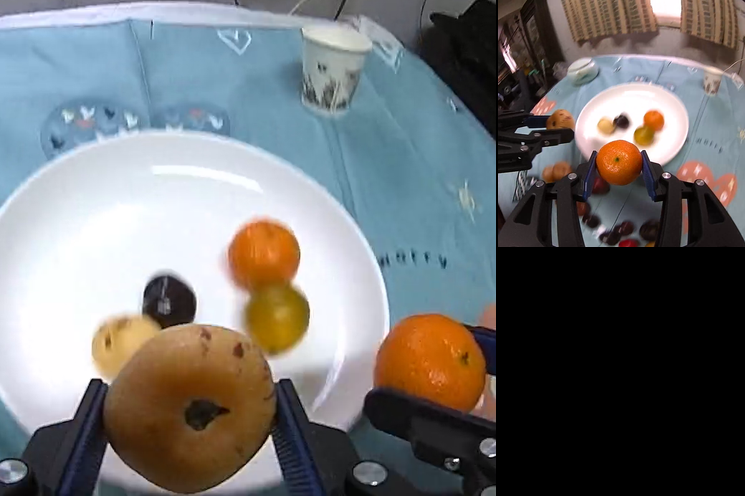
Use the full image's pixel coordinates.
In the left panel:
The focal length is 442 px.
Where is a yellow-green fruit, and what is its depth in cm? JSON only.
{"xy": [279, 314], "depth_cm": 24.1}
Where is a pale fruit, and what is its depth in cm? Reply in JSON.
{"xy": [117, 340], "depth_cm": 21.8}
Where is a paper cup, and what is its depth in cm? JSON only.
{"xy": [334, 70], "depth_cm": 37.4}
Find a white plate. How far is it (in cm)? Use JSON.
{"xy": [74, 223], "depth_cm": 29.4}
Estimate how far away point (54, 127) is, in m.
0.36
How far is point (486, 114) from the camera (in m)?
0.89
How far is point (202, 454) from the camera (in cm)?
10.0
